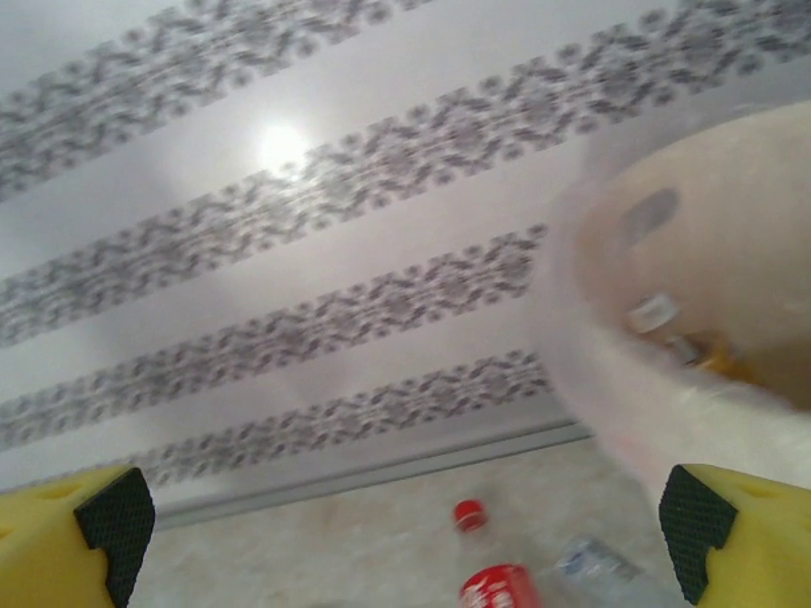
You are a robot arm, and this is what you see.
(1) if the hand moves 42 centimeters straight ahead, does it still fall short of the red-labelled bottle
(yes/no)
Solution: no
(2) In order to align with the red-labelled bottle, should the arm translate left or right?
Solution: right
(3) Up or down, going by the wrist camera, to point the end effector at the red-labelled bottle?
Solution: down
